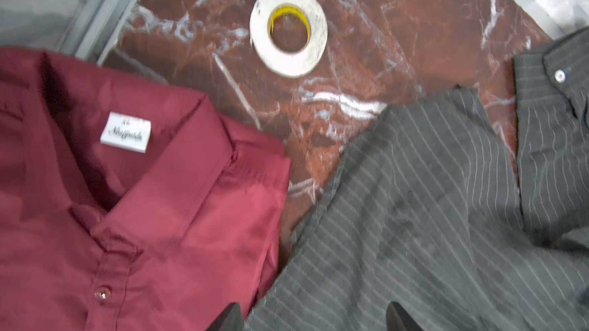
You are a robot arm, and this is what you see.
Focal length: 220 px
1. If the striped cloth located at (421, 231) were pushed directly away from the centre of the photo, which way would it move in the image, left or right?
right
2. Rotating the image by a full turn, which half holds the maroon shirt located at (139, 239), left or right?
left
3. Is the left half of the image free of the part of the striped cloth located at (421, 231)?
yes
